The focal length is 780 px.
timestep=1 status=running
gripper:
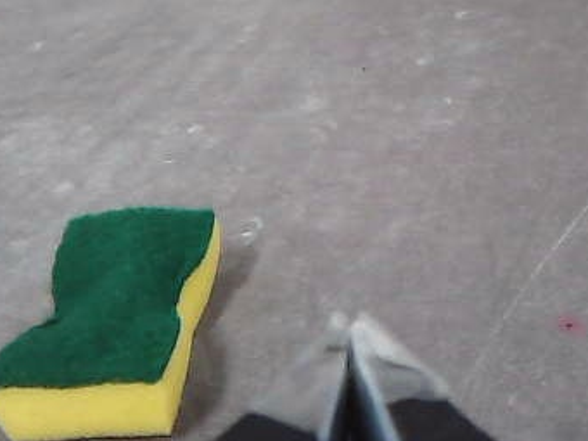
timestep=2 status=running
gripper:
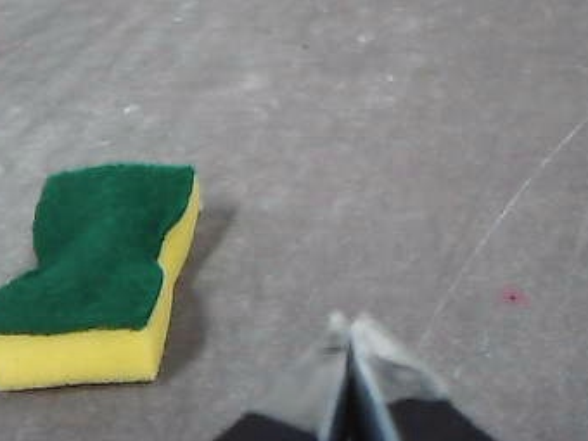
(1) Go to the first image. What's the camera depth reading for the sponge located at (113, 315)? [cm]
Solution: 30.3 cm, roughly.
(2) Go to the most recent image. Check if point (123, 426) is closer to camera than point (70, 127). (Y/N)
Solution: Y
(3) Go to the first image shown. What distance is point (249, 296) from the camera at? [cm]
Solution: Roughly 34.9 cm from the viewpoint.
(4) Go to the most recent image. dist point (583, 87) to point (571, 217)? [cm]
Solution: That's roughly 12.3 cm.
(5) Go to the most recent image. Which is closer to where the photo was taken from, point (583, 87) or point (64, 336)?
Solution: The nearer one is point (64, 336).
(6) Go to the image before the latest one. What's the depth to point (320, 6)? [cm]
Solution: 65.2 cm from the camera.
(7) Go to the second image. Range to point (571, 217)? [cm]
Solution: The camera is 33.8 cm from point (571, 217).
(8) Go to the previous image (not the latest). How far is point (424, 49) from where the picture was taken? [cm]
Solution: Depth: 54.2 cm.
